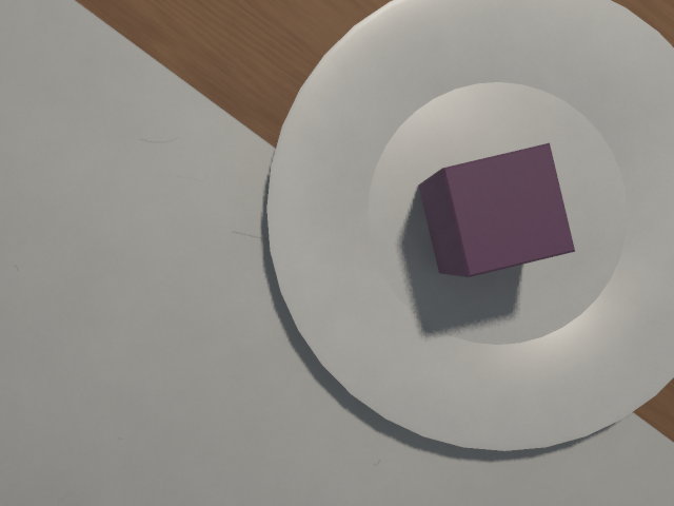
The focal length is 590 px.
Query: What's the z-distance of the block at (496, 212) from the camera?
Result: 9 inches
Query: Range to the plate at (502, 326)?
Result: 12 inches
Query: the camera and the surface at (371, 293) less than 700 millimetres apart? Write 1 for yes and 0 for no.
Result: 1
